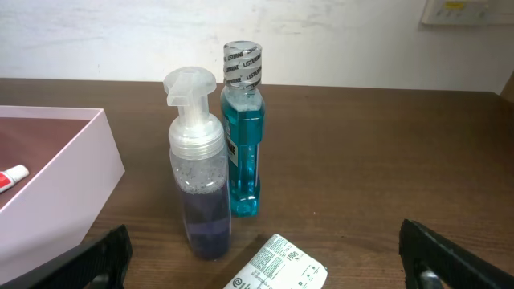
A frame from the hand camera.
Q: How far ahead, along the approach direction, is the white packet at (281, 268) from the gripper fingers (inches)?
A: 3.0 in from the fingertips.
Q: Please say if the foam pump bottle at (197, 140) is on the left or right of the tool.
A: Left, that's it.
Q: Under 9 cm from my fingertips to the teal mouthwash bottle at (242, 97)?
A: no
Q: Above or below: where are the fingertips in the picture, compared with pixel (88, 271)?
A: The fingertips appear above pixel (88, 271) in the picture.
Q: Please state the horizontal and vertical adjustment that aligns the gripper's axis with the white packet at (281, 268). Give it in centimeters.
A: In the end effector's frame, pointing the fingers straight at the white packet at (281, 268) calls for a shift of 2.1 cm right and 10.5 cm down.
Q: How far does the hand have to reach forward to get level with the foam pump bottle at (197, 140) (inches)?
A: Looks like 3.7 in.
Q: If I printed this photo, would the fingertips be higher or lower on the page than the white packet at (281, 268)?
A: The fingertips are higher in the photo.
